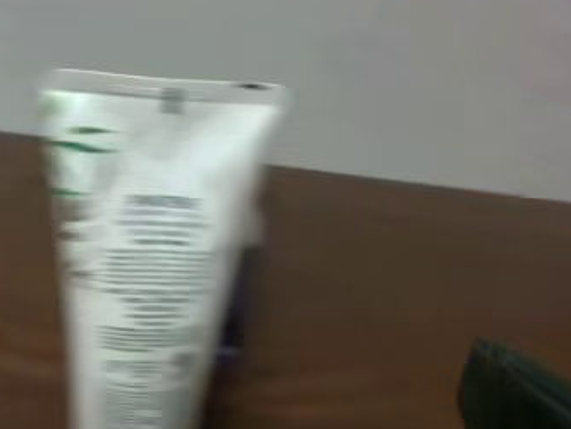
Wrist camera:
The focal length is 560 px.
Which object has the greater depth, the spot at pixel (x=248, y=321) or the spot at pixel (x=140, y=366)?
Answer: the spot at pixel (x=248, y=321)
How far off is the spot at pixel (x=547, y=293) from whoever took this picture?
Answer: 0.530 meters
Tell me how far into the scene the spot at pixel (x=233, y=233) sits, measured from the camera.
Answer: 0.198 meters
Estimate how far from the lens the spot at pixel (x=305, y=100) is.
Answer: 0.597 meters
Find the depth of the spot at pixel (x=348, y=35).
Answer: 0.567 meters
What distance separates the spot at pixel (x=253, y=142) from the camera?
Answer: 0.186 meters
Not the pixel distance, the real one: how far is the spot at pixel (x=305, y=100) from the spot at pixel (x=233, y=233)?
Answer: 0.420 meters
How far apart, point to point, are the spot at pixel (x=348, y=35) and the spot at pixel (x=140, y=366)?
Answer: 0.449 meters
